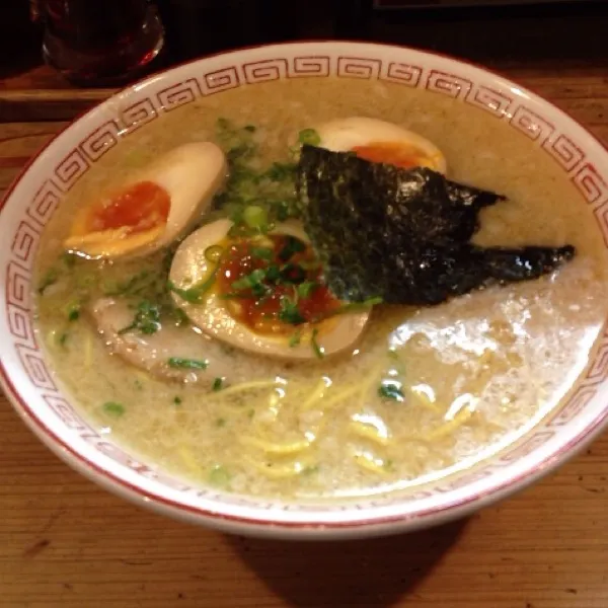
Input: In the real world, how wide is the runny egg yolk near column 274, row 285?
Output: 2.9 cm.
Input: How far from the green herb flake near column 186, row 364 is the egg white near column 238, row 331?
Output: 1.7 cm.
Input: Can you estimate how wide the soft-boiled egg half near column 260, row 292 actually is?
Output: 3.8 cm.
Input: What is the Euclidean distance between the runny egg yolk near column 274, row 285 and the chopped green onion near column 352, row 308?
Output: 2.4 cm.
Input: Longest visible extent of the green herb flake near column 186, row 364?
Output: 1.1 cm.
